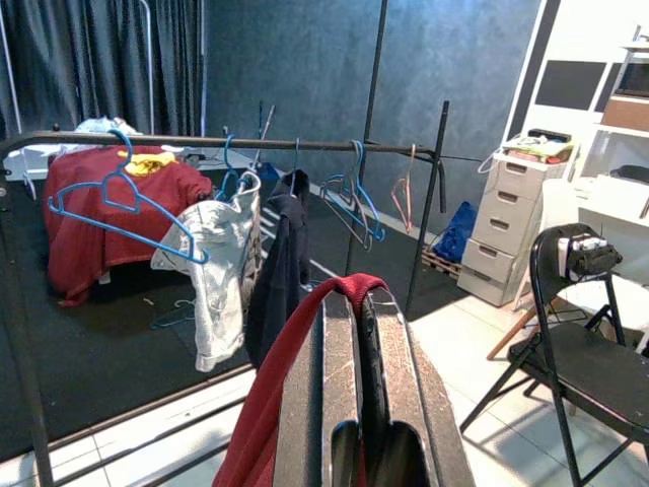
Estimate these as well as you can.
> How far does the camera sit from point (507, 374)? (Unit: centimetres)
124.3 cm
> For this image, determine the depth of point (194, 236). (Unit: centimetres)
71.3 cm
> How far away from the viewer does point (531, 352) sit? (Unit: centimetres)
118.5 cm
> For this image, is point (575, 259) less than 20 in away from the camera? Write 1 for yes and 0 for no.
0
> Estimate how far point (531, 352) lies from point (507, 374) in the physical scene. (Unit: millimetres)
112 mm
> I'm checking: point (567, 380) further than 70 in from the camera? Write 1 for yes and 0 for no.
0
